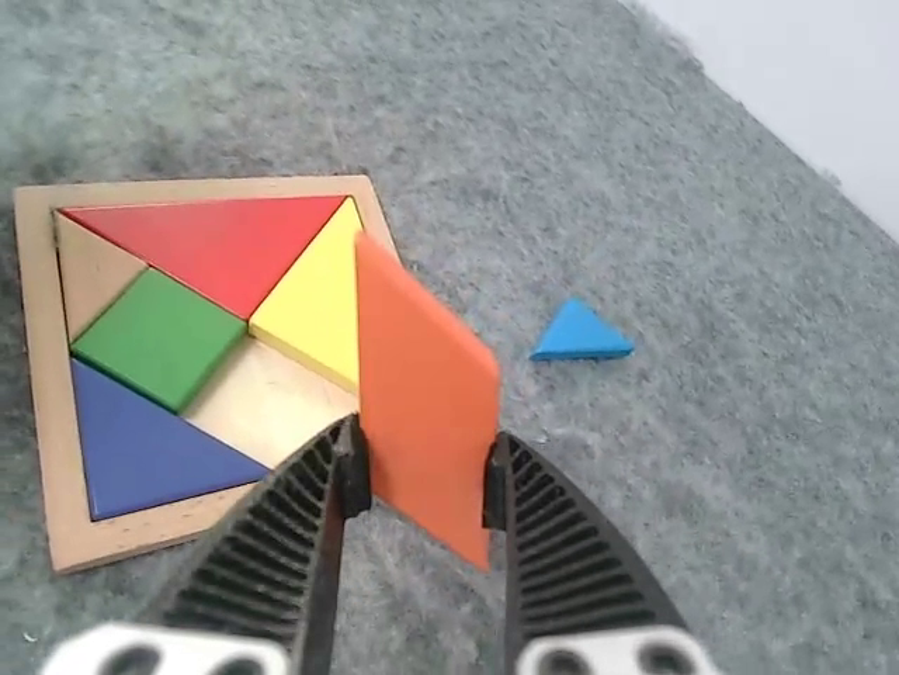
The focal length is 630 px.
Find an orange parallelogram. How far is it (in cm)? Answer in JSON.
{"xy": [423, 412], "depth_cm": 12.9}
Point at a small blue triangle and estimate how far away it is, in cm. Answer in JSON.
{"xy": [579, 333], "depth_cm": 25.5}
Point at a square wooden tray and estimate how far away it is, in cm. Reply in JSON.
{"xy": [37, 378], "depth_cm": 18.9}
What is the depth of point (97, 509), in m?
0.17
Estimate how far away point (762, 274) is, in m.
0.32
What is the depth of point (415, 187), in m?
0.28
